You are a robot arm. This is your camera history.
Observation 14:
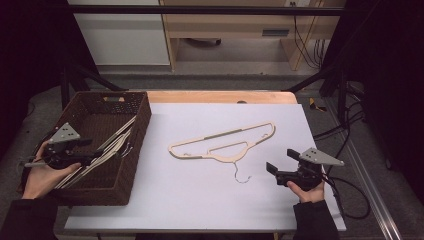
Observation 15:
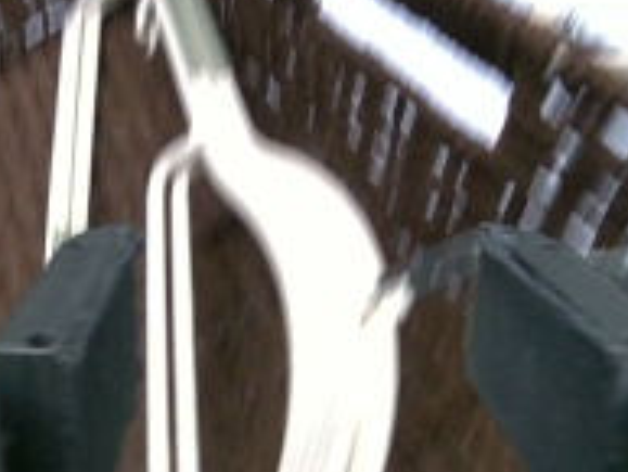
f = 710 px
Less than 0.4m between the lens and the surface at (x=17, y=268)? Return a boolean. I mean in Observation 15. True
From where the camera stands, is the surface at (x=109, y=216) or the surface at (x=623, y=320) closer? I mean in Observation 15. The surface at (x=623, y=320).
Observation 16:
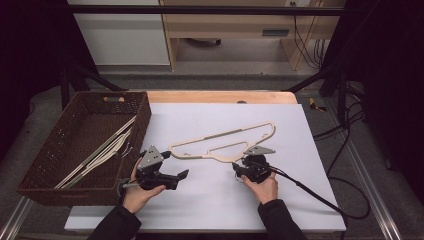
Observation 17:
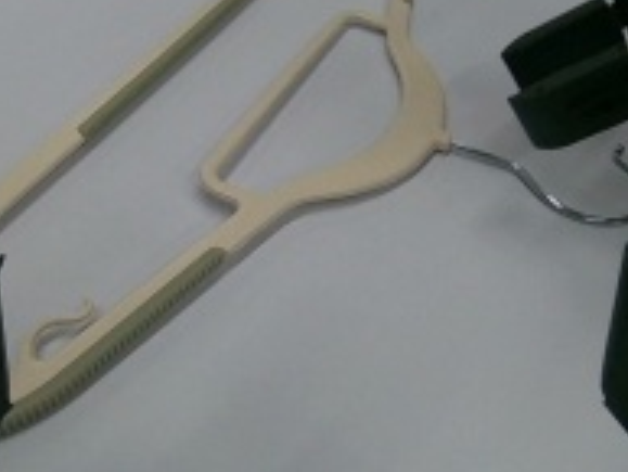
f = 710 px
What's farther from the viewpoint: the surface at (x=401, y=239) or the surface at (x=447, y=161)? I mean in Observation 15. The surface at (x=401, y=239).
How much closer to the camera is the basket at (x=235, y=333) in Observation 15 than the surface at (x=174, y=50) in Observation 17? 0.060m.
